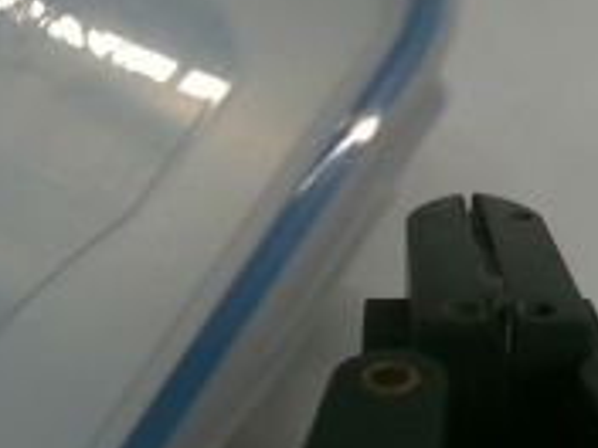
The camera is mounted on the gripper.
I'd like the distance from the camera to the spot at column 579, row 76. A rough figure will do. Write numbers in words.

One hundred seventy-six millimetres.

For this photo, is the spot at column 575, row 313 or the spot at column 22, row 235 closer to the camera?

The spot at column 575, row 313.

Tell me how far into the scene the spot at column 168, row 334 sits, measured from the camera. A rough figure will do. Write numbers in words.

One hundred seventy-six millimetres.

